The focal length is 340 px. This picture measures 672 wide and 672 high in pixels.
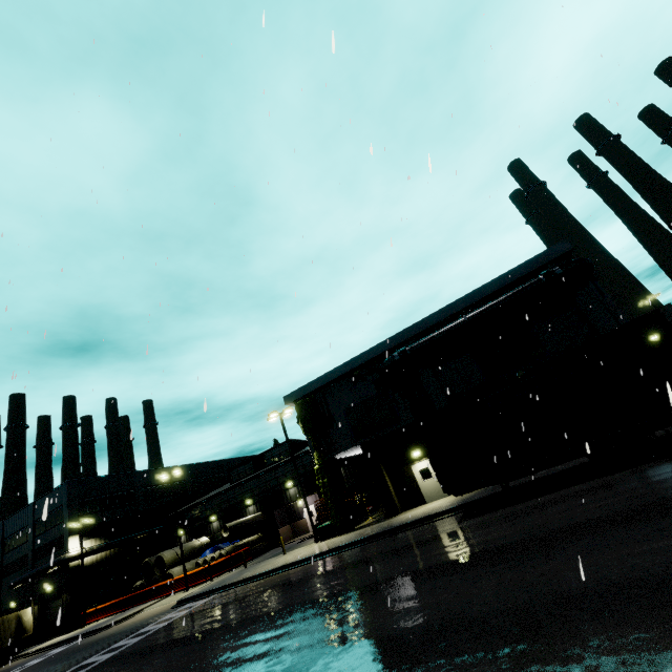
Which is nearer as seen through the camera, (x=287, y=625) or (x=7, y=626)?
(x=287, y=625)

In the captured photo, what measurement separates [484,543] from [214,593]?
19477 millimetres

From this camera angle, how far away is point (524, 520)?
1079cm

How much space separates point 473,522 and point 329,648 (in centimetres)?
810

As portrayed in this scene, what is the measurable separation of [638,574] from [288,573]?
17496mm

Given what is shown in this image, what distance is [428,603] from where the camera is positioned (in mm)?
7547

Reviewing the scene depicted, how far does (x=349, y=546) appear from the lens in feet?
60.2

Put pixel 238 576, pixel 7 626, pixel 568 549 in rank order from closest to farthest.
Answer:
pixel 568 549 < pixel 238 576 < pixel 7 626

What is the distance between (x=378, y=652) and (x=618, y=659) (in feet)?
13.3

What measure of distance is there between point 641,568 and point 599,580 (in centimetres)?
67

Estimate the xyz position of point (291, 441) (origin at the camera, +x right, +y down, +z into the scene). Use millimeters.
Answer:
(-5524, 13063, 41594)

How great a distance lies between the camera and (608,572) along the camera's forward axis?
586cm

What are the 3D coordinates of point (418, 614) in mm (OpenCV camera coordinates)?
(1763, 5963, 7188)

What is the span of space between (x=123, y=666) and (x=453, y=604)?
1404cm

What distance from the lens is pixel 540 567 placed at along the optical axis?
23.3ft

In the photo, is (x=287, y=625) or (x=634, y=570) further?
(x=287, y=625)

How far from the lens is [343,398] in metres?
25.7

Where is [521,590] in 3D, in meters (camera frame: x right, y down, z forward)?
(3.56, 4.89, 6.45)

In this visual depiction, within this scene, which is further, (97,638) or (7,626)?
(7,626)

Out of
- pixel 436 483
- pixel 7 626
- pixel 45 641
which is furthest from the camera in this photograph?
pixel 45 641

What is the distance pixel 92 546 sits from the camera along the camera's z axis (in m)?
38.1

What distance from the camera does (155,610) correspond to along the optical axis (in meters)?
25.5

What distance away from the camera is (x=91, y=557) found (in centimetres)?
3862
